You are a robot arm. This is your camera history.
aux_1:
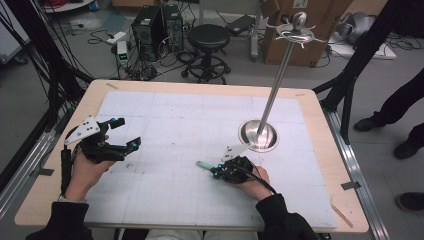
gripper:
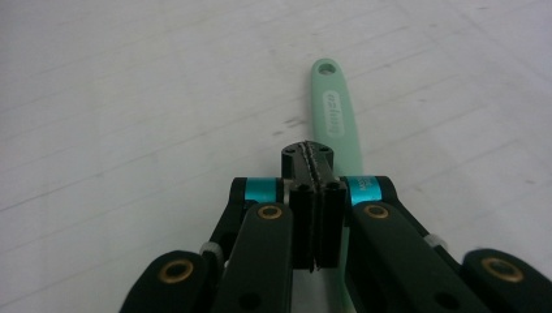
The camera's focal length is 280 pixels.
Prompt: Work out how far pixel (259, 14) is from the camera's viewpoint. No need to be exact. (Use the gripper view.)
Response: Approximately 166 mm

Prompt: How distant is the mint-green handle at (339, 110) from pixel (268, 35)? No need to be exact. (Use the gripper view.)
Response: Approximately 65 mm

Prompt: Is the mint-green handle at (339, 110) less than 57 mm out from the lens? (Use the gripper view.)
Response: No

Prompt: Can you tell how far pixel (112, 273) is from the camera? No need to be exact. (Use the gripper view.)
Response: Approximately 102 mm

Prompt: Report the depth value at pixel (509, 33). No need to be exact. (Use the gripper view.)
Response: Approximately 144 mm

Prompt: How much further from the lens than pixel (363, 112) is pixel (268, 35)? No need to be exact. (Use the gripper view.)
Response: Approximately 30 mm

